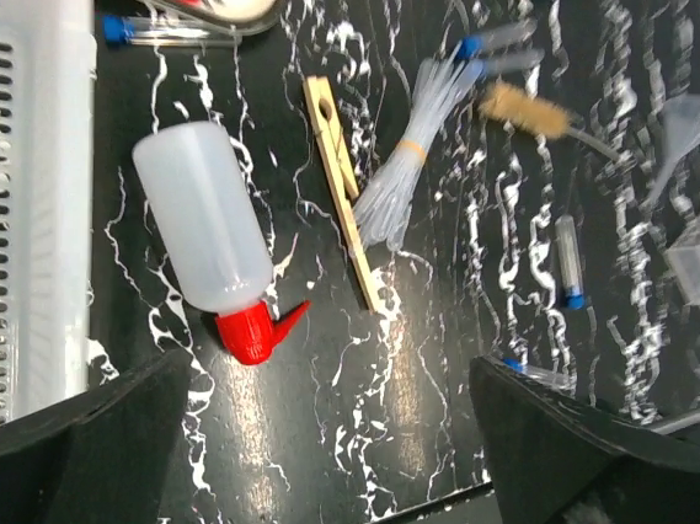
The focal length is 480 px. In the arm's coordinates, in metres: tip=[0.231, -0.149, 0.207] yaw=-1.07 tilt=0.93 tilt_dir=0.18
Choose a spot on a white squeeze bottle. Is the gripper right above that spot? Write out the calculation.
White squeeze bottle: pixel (186, 162)
Going straight down, the gripper lands at: (230, 328)
Error right in the picture ≈ -0.030 m
Error up in the picture ≈ 0.096 m
Picture right, in the arm's axes = (cos(yaw), sin(yaw)) = (cos(-1.07), sin(-1.07)) = (0.480, -0.877)
Picture up, in the arm's axes = (-sin(yaw), cos(yaw)) = (0.877, 0.480)
Move = error right × picture right + error up × picture up = -0.030 × (0.480, -0.877) + 0.096 × (0.877, 0.480) = (0.070, 0.072) m
Goal = tip + move = (0.231, -0.149) + (0.070, 0.072) = (0.301, -0.077) m
Length of the move = √(0.070² + 0.072²) = 0.100 m
Lined up (within 0.02 m)? 0.100 ≥ 0.02, so no
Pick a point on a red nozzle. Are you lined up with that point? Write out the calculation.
Red nozzle: pixel (250, 332)
Going straight down, the gripper lands at: (230, 328)
Error right in the picture ≈ 0.012 m
Error up in the picture ≈ -0.003 m
Picture right, in the arm's axes = (cos(yaw), sin(yaw)) = (cos(-1.07), sin(-1.07)) = (0.480, -0.877)
Picture up, in the arm's axes = (-sin(yaw), cos(yaw)) = (0.877, 0.480)
Move = error right × picture right + error up × picture up = 0.012 × (0.480, -0.877) + (-0.003) × (0.877, 0.480) = (0.003, -0.012) m
Goal = tip + move = (0.231, -0.149) + (0.003, -0.012) = (0.234, -0.161) m
Length of the move = √(0.003² + (-0.012)²) = 0.012 m
Lined up (within 0.02 m)? 0.012 < 0.02, so yes
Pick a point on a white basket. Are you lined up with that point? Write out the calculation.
White basket: pixel (17, 55)
Going straight down, the gripper lands at: (230, 328)
Error right in the picture ≈ -0.121 m
Error up in the picture ≈ 0.160 m
Picture right, in the arm's axes = (cos(yaw), sin(yaw)) = (cos(-1.07), sin(-1.07)) = (0.480, -0.877)
Picture up, in the arm's axes = (-sin(yaw), cos(yaw)) = (0.877, 0.480)
Move = error right × picture right + error up × picture up = -0.121 × (0.480, -0.877) + 0.160 × (0.877, 0.480) = (0.082, 0.183) m
Goal = tip + move = (0.231, -0.149) + (0.082, 0.183) = (0.313, 0.034) m
Length of the move = √(0.082² + 0.183²) = 0.201 m
Lined up (within 0.02 m)? 0.201 ≥ 0.02, so no
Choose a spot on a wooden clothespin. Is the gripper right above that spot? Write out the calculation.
Wooden clothespin: pixel (320, 103)
Going straight down, the gripper lands at: (230, 328)
Error right in the picture ≈ 0.068 m
Error up in the picture ≈ 0.162 m
Picture right, in the arm's axes = (cos(yaw), sin(yaw)) = (cos(-1.07), sin(-1.07)) = (0.480, -0.877)
Picture up, in the arm's axes = (-sin(yaw), cos(yaw)) = (0.877, 0.480)
Move = error right × picture right + error up × picture up = 0.068 × (0.480, -0.877) + 0.162 × (0.877, 0.480) = (0.175, 0.018) m
Goal = tip + move = (0.231, -0.149) + (0.175, 0.018) = (0.406, -0.131) m
Length of the move = √(0.175² + 0.018²) = 0.176 m
Lined up (within 0.02 m)? 0.176 ≥ 0.02, so no
